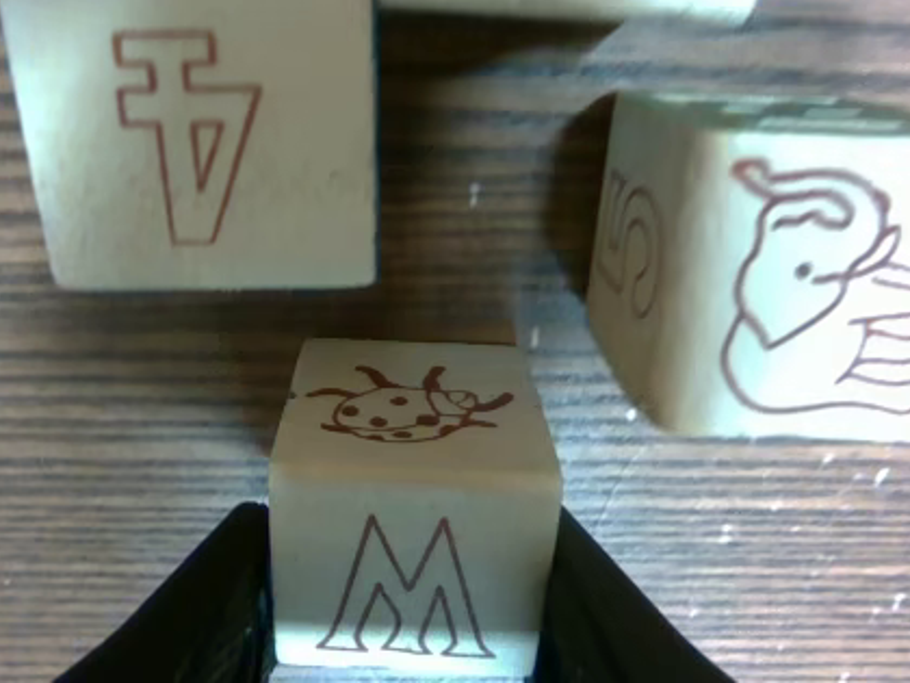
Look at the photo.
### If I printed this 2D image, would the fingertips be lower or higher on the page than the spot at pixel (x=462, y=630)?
higher

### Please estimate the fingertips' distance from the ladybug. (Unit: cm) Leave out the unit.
2.4

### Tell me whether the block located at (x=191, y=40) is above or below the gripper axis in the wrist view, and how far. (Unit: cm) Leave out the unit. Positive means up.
6.6

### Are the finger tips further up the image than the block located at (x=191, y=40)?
no

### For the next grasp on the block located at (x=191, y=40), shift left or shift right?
left

